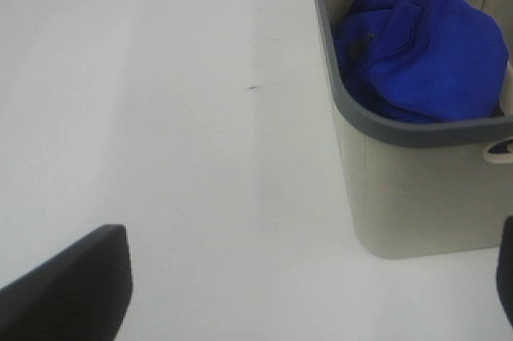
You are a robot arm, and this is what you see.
The gripper needs to line up with the blue towel at [427, 49]; what side-to-side move does that take in centimetres?
Answer: 12.4 centimeters to the right
If the hand keeps moving straight where it points, how far until the fingertips are level with the blue towel at [427, 49] in centimetres?
Answer: 37.5 centimeters
